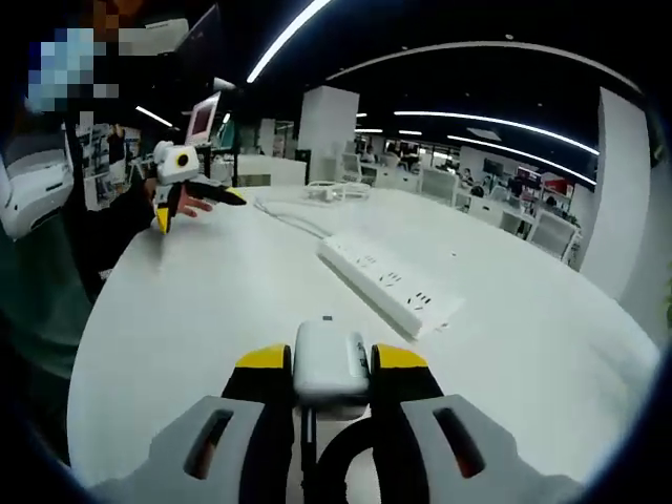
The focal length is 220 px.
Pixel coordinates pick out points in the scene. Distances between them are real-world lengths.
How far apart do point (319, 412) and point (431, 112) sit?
568.9cm

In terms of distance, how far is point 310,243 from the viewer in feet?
1.297

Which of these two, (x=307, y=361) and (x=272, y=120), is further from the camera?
(x=272, y=120)

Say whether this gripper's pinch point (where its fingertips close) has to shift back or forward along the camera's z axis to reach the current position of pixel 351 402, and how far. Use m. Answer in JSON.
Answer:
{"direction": "back", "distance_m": 0.050}

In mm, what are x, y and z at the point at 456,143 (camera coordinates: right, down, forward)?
(3086, -2738, 4485)

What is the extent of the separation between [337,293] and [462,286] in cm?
21.8

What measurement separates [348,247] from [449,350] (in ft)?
0.651

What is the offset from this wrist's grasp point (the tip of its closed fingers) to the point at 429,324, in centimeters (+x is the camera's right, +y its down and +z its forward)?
(8.4, 1.7, 7.0)

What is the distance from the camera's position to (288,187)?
87.3 centimetres

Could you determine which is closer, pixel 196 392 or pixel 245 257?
pixel 196 392

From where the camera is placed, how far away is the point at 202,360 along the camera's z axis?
0.135 metres

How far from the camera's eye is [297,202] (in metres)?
0.642

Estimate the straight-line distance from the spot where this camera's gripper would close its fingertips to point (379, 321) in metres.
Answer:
0.109

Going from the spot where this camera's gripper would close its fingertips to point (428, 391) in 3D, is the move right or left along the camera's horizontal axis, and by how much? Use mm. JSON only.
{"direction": "right", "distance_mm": 24}

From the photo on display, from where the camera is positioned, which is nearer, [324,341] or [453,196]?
[324,341]

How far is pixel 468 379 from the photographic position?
15.7 cm

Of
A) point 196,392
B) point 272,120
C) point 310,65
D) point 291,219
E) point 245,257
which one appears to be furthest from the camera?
point 272,120

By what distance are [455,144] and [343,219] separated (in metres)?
5.646

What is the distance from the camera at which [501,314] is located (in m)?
0.266

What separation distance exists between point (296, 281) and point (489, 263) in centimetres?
43.1

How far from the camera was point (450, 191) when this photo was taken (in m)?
2.034

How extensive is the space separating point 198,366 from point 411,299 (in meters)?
0.210

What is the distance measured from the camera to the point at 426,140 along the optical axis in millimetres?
4803

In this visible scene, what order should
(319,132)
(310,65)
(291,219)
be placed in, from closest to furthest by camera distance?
(291,219) < (310,65) < (319,132)

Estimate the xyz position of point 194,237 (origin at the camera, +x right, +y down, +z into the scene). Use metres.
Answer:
(-0.238, -0.024, 0.327)

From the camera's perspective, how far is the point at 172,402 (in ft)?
0.303

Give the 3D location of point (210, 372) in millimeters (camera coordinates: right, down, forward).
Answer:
(-91, 89, 128)
